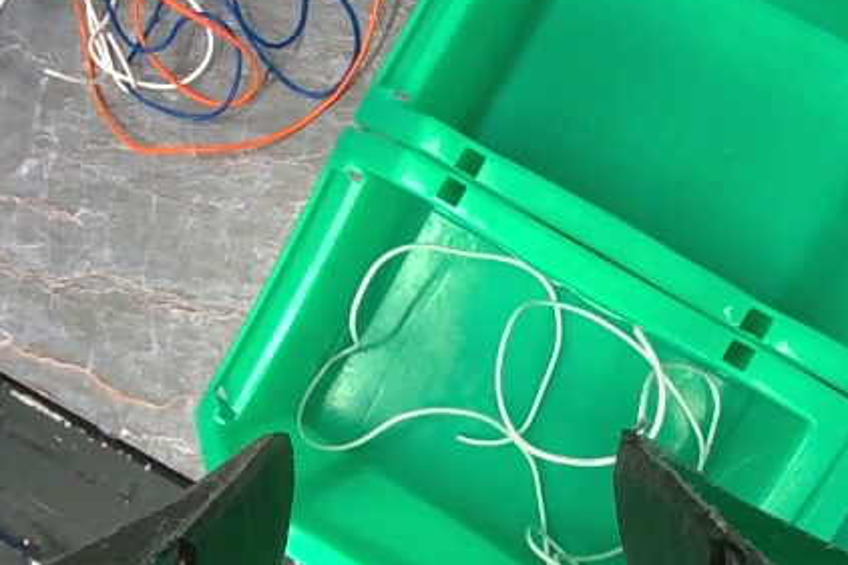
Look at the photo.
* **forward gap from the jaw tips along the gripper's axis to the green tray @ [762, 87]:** 6.5 in.
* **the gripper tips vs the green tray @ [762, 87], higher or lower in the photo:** Lower.
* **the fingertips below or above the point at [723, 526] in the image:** Above.
